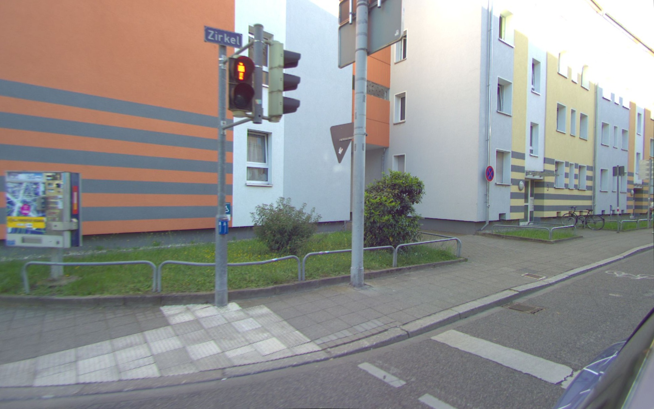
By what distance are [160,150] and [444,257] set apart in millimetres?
6995

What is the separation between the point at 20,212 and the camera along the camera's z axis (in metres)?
4.69

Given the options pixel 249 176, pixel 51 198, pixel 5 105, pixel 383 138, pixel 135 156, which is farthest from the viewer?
pixel 383 138

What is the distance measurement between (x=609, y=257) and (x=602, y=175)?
14.8 meters

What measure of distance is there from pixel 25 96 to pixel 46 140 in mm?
822

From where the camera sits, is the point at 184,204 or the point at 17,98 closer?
the point at 17,98

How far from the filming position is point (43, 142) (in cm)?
657

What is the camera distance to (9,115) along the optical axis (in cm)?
624

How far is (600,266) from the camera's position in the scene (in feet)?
26.5

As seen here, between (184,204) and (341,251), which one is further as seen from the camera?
(184,204)

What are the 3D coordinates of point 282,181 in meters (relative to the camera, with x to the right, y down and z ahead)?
(-1.23, -0.57, 10.26)

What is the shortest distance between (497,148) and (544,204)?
202 inches

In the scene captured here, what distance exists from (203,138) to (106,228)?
9.72 ft

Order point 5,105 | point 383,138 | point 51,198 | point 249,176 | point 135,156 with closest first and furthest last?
point 51,198, point 5,105, point 135,156, point 249,176, point 383,138

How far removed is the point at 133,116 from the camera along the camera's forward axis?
7566 mm

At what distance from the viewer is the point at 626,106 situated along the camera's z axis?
22.3 m

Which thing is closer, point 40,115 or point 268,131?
point 40,115

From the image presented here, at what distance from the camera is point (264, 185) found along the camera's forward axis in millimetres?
9874

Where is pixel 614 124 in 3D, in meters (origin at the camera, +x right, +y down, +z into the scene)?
(18.27, -4.56, 21.18)

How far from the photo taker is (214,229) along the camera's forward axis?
9056 millimetres

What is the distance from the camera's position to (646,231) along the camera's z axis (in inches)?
590

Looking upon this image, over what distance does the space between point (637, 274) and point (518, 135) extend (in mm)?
8369

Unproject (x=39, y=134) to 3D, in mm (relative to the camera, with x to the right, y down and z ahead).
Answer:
(-5464, -1220, 6533)
